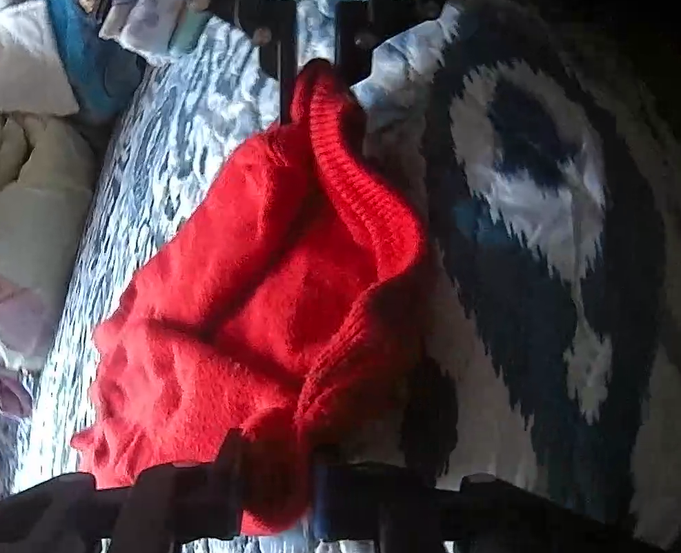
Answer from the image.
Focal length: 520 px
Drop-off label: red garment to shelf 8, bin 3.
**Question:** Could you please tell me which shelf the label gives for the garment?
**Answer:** Shelf 8.

**Question:** what's the real distance the blue-and-white patterned quilt at (537,204) to point (457,501)
I need it in inches. Answer in JSON.
**Answer:** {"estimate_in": 3.6}

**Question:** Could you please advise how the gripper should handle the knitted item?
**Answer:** Please hold it gently by its edges and move slowly, so the knit doesn't stretch or snag.

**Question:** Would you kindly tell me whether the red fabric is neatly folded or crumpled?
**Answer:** Crumpled, not neatly folded.

**Question:** Camera-to-point (185,393) range in inches? Answer in JSON.
**Answer:** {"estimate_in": 8.2}

**Question:** Has the blue-and-white patterned quilt at (537,204) got more than 3.4 inches of space between it and the camera? Answer in JSON.
**Answer:** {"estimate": true}

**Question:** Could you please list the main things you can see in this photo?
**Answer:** There is a red knitted garment, black gripper parts, blue-and-white patterned fabric, and some pale and blue cloth items at the upper left.

